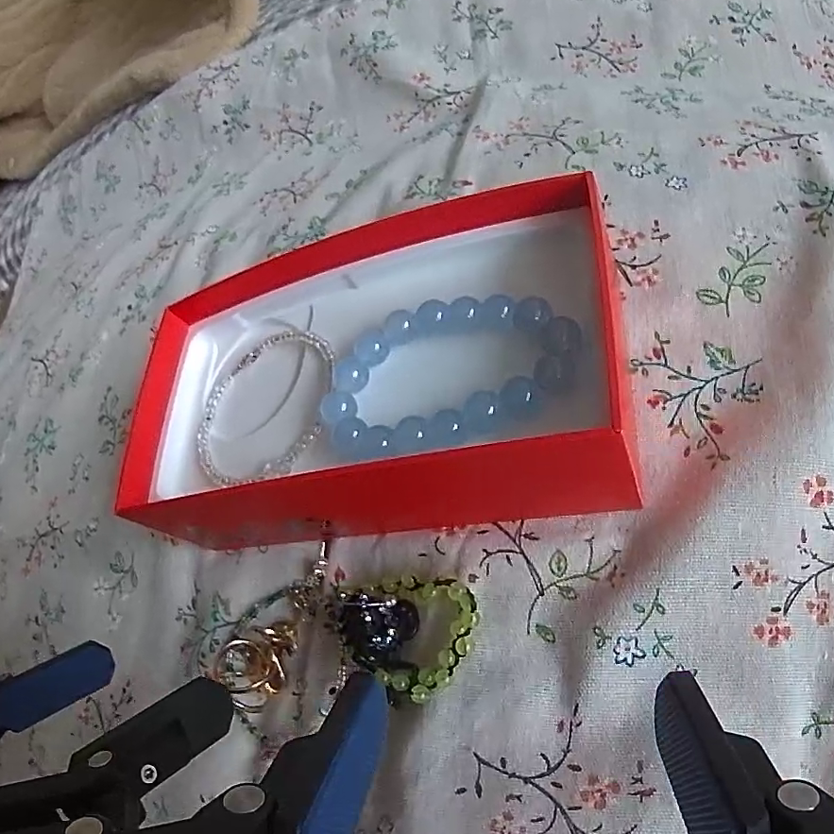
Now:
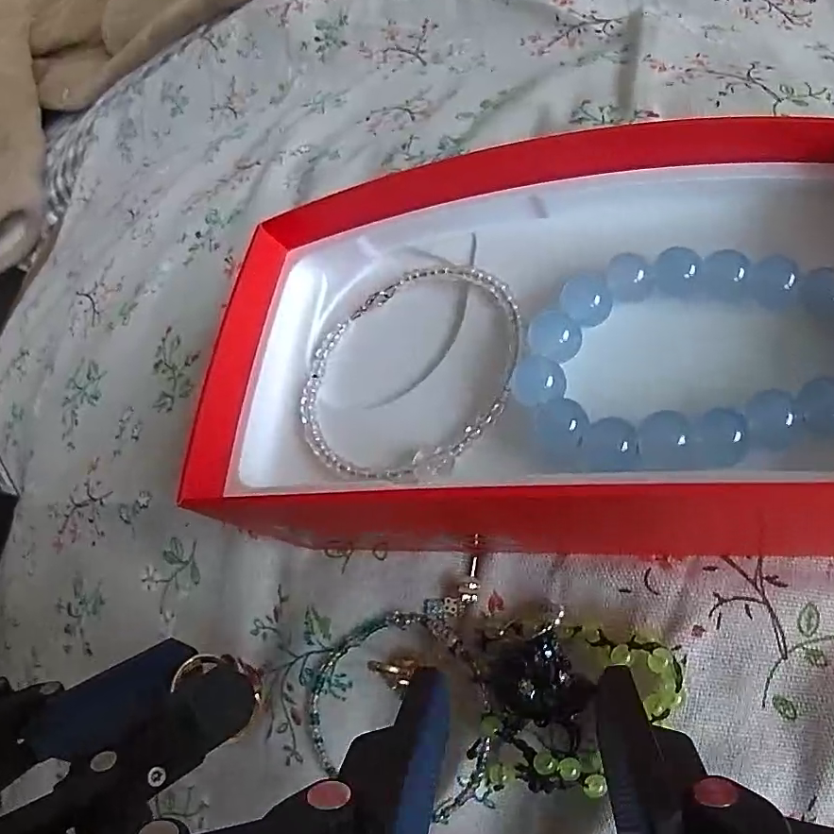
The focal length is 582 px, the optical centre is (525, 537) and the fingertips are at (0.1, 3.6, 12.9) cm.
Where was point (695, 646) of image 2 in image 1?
[472, 590]
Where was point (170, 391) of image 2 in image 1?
[111, 439]
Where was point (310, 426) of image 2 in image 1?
[204, 454]
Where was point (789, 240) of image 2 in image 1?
[516, 278]
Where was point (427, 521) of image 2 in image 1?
[272, 510]
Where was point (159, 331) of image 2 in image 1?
[101, 391]
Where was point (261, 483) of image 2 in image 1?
[172, 496]
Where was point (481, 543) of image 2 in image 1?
[328, 532]
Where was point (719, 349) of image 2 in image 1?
[456, 368]
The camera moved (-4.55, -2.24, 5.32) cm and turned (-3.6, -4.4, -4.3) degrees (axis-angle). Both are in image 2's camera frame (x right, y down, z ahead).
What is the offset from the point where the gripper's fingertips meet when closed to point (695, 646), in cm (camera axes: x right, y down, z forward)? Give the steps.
Same point in image 1: (472, 590)
Lens distortion: small
Corrected for the turn = (472, 590) rotated by (3.6, 4.4, 4.3) degrees = (514, 551)
Shift in x = 514 − 695 = -181 px
Pixels from centre = 514 − 525 = -11 px
Depth = (focal length × move right − pixels from centre × move ahead) / shift = (582 × (-4.55) − (-11) × 5.32) / (-181) = (-2648.1 − (-58.52)) / (-181) = -2589.58 / (-181) = 14.3 cm
Right of the camera ≈ 4.4 cm
Down from the camera ≈ 2.8 cm
Offset = (right, down, depth) − fingertips = (4.4, 2.8, 14.3) − (0.1, 3.6, 12.9) = (4.3, -0.8, 1.4) cm
Between the fingers? no
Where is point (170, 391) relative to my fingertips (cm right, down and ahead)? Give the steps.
Same point in image 1: (111, 439)
Lens distortion: too large to triangulate
Estimated depth ≈ 21.2 cm
Right of the camera ≈ -15.4 cm
Down from the camera ≈ -6.3 cm
Offset = (right, down, depth) − fingertips = (-15.4, -6.3, 21.2) − (0.1, 3.6, 12.9) = (-15.5, -9.9, 8.3) cm
Between the fingers? no
